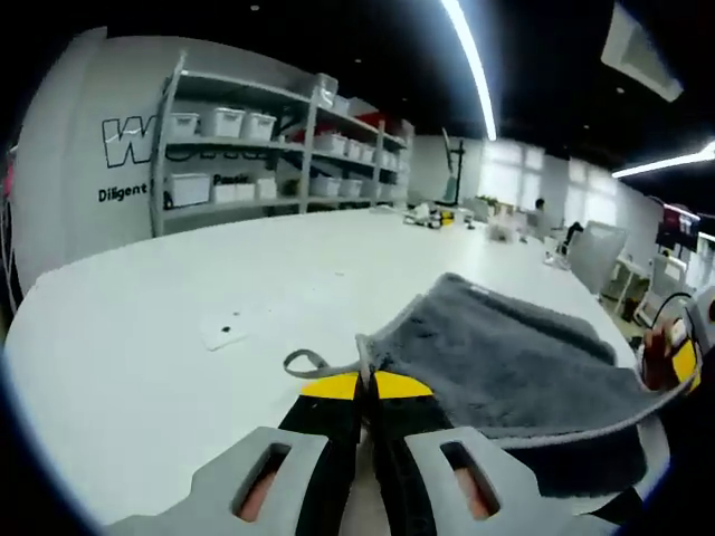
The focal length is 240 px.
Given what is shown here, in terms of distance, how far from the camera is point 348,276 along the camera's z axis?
41.4 cm

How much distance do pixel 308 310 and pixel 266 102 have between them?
2.593m

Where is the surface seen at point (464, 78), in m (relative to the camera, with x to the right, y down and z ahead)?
(1.521, -2.804, 2.428)

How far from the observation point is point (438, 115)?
416.5cm

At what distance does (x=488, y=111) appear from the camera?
9.727ft

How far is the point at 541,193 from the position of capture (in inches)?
163.56

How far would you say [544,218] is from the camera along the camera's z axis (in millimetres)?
4204

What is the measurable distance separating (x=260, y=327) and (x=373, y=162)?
3658mm

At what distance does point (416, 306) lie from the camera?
12.03 inches

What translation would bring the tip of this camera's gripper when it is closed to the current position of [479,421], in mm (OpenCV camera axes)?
(91, 65, 10)

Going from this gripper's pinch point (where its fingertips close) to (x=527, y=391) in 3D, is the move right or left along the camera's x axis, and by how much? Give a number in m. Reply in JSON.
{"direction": "right", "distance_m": 0.163}

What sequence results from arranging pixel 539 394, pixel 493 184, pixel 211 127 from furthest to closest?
pixel 493 184, pixel 211 127, pixel 539 394

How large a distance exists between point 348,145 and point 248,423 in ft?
10.616

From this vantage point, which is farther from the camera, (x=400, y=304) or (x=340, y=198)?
(x=340, y=198)

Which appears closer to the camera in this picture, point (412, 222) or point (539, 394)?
point (539, 394)

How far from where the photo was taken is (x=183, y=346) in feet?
0.600

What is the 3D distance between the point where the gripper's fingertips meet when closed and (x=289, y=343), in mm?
127

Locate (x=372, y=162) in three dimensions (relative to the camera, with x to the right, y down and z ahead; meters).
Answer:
(0.170, -1.634, 3.430)

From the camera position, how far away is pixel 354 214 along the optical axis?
1207mm

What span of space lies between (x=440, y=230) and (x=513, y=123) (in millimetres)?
4646

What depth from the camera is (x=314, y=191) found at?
3046 millimetres

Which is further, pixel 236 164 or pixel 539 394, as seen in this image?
pixel 236 164

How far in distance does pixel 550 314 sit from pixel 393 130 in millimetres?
5151

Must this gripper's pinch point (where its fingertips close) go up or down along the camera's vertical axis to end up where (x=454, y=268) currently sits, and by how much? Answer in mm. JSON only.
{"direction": "up", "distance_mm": 49}

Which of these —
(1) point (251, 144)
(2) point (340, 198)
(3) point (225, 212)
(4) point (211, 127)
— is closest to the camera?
(4) point (211, 127)

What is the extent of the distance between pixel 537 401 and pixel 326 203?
3.527 metres

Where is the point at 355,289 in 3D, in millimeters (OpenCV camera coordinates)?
(-9, 34, 367)
